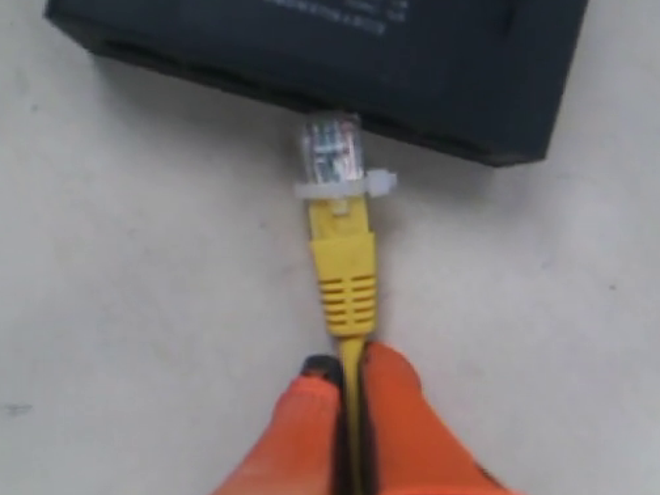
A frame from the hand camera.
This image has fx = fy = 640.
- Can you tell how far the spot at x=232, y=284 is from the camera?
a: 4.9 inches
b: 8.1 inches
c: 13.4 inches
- a
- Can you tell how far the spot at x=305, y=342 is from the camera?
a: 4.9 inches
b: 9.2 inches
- a
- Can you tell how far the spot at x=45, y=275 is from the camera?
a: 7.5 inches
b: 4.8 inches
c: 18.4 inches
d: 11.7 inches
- b
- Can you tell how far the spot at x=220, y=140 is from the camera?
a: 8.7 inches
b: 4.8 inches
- b
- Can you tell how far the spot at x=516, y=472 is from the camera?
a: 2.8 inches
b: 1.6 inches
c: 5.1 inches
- c
